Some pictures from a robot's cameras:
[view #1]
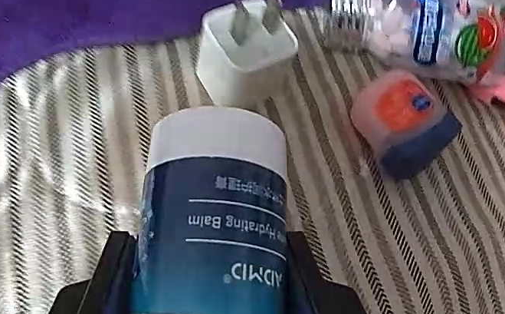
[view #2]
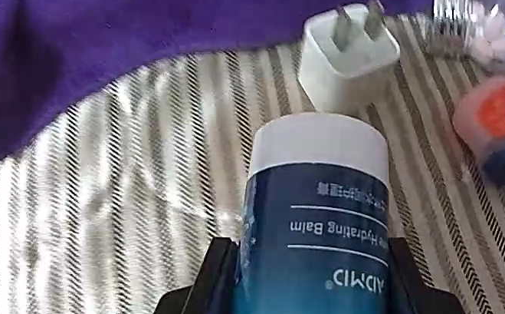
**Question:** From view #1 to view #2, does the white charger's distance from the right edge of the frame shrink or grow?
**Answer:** shrink

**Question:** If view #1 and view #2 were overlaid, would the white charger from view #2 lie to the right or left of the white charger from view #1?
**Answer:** right

